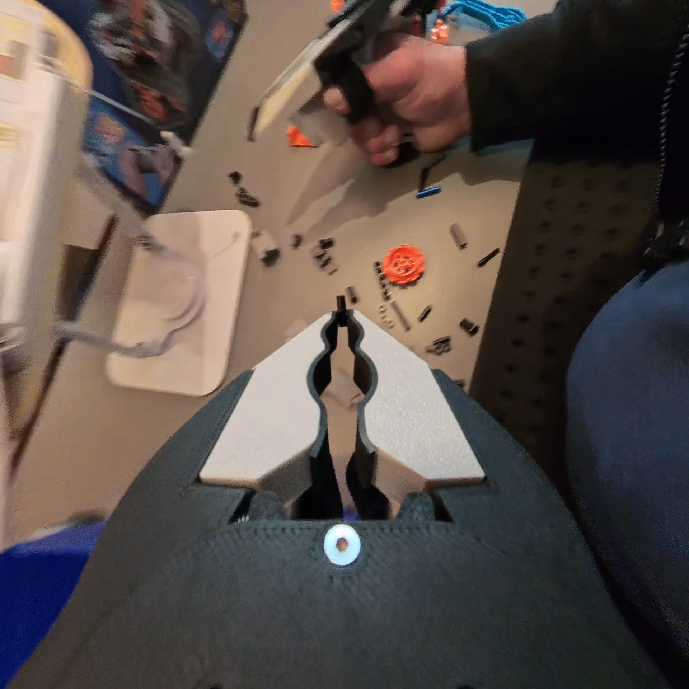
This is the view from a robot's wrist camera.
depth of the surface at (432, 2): 0.243 metres
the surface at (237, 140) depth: 0.380 metres
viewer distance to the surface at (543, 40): 0.209 metres
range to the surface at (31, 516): 0.352 metres
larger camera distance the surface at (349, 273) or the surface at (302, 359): the surface at (349, 273)
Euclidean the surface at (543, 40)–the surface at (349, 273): 0.223 metres
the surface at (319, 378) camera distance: 0.101 metres
